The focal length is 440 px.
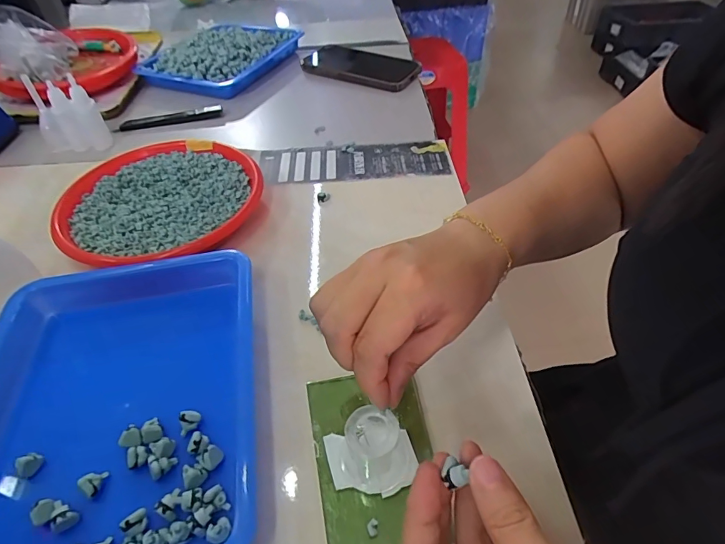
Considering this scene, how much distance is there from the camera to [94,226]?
1.227 ft

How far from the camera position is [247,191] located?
0.411 metres

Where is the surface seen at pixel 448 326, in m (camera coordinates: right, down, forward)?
(0.044, 0.028, 0.225)

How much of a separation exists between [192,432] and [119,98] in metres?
0.515

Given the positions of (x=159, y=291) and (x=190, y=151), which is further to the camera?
(x=190, y=151)

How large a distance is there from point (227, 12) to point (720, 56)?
105.7 cm

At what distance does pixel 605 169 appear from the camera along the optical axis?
1.078 ft

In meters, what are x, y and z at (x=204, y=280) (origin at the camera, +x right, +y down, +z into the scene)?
(-0.123, 0.007, 0.339)

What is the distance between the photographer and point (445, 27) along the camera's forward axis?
6.830 feet

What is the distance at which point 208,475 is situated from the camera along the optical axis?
240mm

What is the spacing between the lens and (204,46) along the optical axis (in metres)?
0.595

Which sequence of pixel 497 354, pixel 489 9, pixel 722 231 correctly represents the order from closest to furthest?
1. pixel 722 231
2. pixel 497 354
3. pixel 489 9

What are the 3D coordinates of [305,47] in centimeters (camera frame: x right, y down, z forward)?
(-9.3, -36.5, 71.1)

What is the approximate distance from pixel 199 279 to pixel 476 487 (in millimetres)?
253

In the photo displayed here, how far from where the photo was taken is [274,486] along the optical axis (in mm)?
241

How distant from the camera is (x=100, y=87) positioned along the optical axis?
564 millimetres

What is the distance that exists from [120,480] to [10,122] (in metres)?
0.498

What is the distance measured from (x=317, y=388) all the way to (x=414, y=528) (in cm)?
12.1

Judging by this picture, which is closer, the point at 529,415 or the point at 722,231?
the point at 722,231

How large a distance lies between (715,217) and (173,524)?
28.2 centimetres

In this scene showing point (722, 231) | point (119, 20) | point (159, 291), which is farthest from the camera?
point (119, 20)

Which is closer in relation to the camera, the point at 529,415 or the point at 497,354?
the point at 529,415

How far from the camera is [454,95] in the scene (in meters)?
1.634
